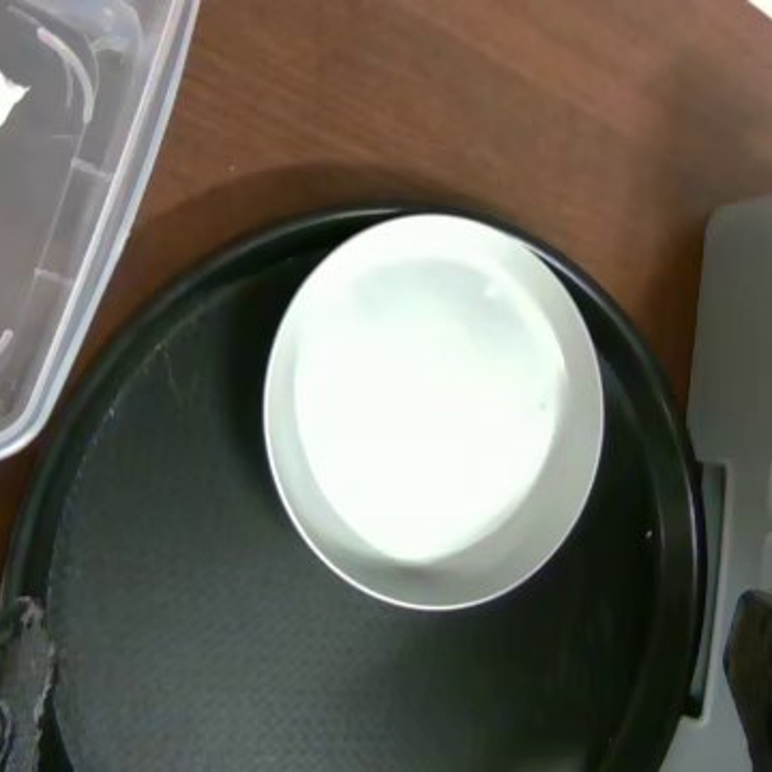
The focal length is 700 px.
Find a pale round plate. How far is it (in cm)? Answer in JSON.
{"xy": [434, 395], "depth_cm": 35.2}
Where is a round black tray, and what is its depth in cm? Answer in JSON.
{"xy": [239, 665], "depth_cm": 30.0}
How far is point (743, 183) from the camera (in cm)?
48.3
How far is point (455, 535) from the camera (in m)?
0.353
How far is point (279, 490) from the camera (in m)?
0.296
